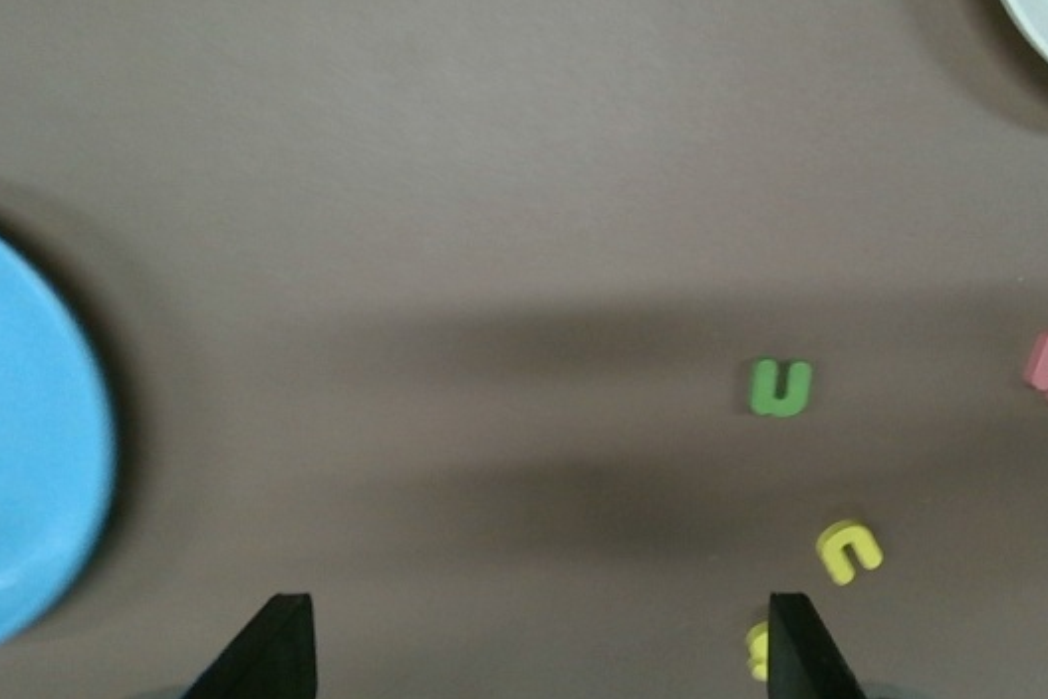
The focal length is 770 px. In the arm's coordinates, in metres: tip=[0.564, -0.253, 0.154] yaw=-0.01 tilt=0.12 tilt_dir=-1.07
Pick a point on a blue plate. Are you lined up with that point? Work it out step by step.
Blue plate: pixel (32, 418)
Spot straight below the gripper: (545, 394)
Gap right in the picture ≈ -0.204 m
Gap up in the picture ≈ 0.000 m
Picture right, in the arm's axes = (cos(yaw), sin(yaw)) = (cos(-0.01), sin(-0.01)) = (1.000, -0.010)
Picture up, in the arm's axes = (-sin(yaw), cos(yaw)) = (0.010, 1.000)
Move = gap right × picture right + gap up × picture up = -0.204 × (1.000, -0.010) + 0.000 × (0.010, 1.000) = (-0.204, 0.002) m
Target = tip + move = (0.564, -0.253) + (-0.204, 0.002) = (0.360, -0.251) m
Distance to move = √((-0.204)² + 0.002²) = 0.204 m
Lined up (within 0.02 m)? 0.204 ≥ 0.02, so no
